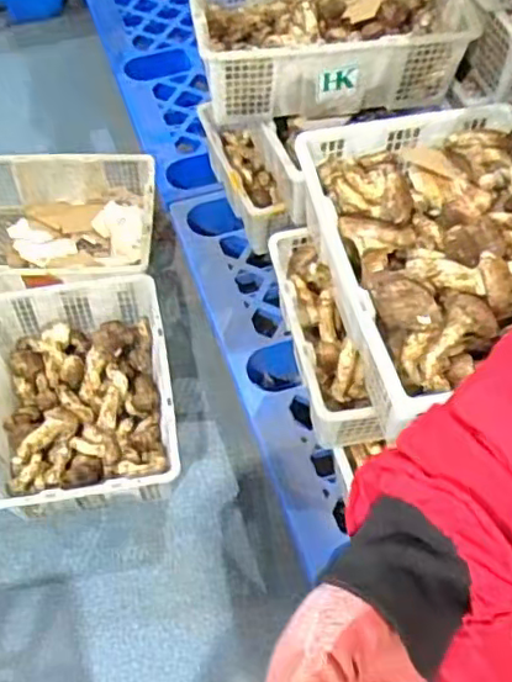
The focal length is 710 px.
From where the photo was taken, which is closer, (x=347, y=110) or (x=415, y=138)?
(x=415, y=138)

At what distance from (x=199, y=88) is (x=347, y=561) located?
166.4 cm

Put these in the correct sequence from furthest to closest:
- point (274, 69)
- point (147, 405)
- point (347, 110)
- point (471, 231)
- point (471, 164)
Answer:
point (147, 405) > point (347, 110) > point (274, 69) > point (471, 164) > point (471, 231)

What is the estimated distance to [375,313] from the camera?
34.33 inches

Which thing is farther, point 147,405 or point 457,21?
point 147,405

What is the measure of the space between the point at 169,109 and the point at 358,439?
3.404 feet

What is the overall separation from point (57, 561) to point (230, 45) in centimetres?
101.5

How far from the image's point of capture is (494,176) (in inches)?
38.87

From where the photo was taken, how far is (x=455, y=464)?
0.376m

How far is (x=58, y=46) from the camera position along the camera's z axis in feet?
6.724

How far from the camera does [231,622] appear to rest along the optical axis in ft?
4.142

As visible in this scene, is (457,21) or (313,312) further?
(457,21)

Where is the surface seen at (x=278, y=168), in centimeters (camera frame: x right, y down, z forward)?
(4.5, -35.7, 147.4)

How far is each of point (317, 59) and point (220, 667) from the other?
1037 mm

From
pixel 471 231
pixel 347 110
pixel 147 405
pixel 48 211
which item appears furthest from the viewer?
pixel 48 211

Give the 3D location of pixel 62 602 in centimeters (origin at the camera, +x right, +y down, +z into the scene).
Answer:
(-35.3, 47.6, 126.5)

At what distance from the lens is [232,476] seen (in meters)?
1.379

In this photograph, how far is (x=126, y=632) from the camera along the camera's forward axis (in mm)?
1248

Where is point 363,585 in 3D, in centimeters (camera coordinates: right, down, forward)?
(5.1, 11.7, 34.1)

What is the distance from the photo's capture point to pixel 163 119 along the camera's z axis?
68.79 inches

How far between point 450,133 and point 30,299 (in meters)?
0.875

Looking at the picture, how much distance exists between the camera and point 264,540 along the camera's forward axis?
4.351 ft

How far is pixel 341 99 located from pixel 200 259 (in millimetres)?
456
